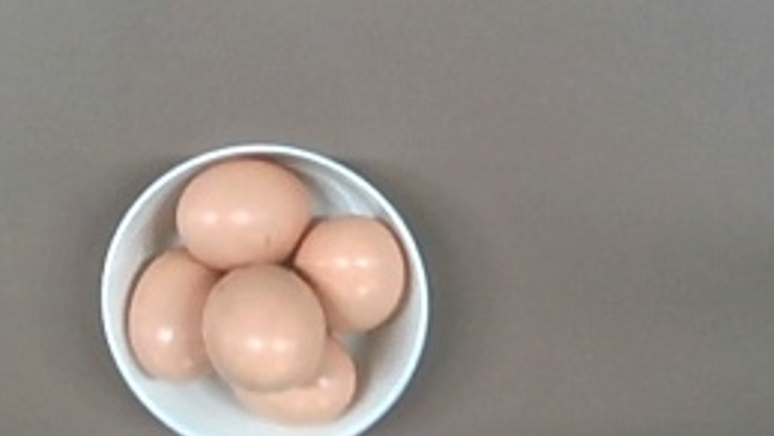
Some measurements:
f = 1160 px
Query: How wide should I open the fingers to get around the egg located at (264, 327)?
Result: 4.1 cm
